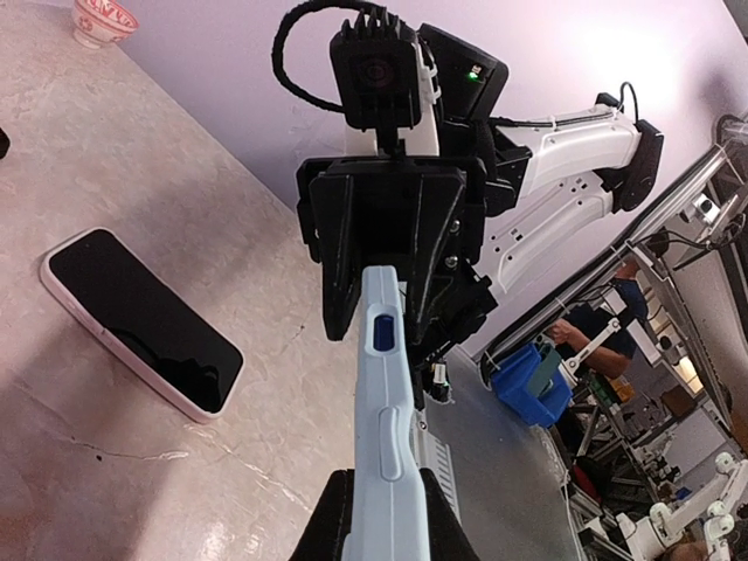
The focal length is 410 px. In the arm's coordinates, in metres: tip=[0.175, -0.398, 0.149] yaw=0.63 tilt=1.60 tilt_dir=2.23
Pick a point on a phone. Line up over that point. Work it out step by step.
Phone: pixel (91, 274)
Spot straight below the gripper: below the image
Offset right in the image ≈ -0.129 m
Offset up in the image ≈ 0.136 m
Image right, in the arm's axes = (cos(yaw), sin(yaw)) = (cos(0.63), sin(0.63)) = (0.808, 0.589)
Image up, in the arm's axes = (-sin(yaw), cos(yaw)) = (-0.589, 0.808)
Move = offset right × image right + offset up × image up = -0.129 × (0.808, 0.589) + 0.136 × (-0.589, 0.808) = (-0.184, 0.034) m
Target = tip + move = (0.175, -0.398) + (-0.184, 0.034) = (-0.009, -0.364) m
Length of the move = √((-0.184)² + 0.034²) = 0.187 m
Lined up to begin with (within 0.02 m)? 0.187 ≥ 0.02, so no
